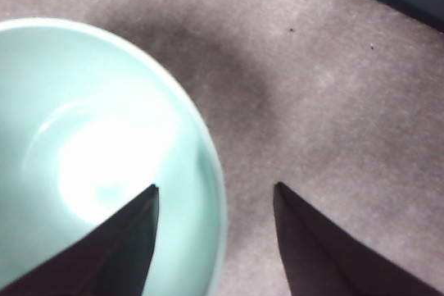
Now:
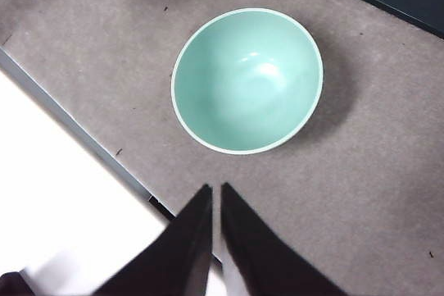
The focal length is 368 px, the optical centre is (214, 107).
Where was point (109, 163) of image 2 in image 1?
out of view
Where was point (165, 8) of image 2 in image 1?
out of view
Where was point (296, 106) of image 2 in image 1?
[182, 206]
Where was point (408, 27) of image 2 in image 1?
[378, 11]
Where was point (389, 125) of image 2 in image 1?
[356, 214]
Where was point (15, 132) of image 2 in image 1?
out of view
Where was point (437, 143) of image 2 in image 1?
[441, 243]
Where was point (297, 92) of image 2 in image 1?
[181, 172]
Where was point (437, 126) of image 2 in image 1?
[440, 212]
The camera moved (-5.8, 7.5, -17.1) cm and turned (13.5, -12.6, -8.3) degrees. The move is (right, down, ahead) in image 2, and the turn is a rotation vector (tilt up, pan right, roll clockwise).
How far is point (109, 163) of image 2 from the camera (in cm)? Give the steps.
Match in image 1: out of view, so can't triangulate
Depth by eye ≈ 36.5 cm
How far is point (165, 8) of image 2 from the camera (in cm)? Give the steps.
Match in image 1: out of view, so can't triangulate
Depth by eye ≈ 39.6 cm
